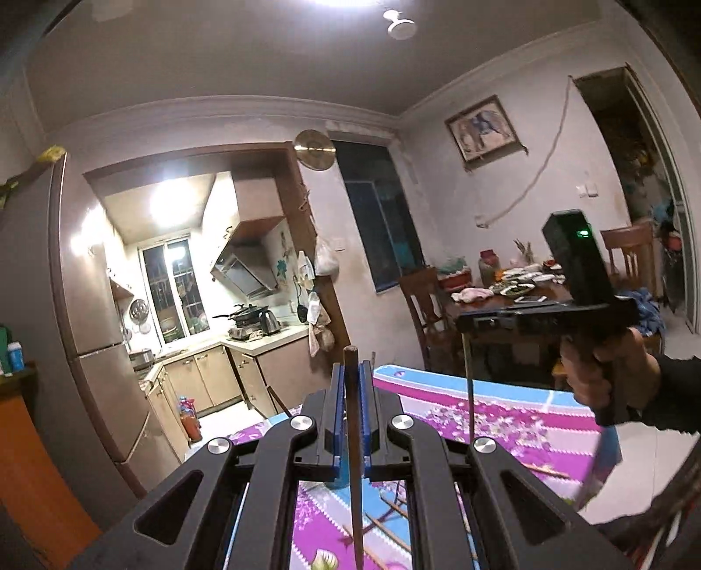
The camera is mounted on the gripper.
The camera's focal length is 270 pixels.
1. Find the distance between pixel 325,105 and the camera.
The range from the camera to pixel 325,105 is 1.86 m.
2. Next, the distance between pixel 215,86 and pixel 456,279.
Taking depth into account, pixel 215,86 and pixel 456,279 are 2.42 m apart.
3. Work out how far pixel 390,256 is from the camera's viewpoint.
From the viewpoint of this photo, pixel 390,256 is 2.29 m away.
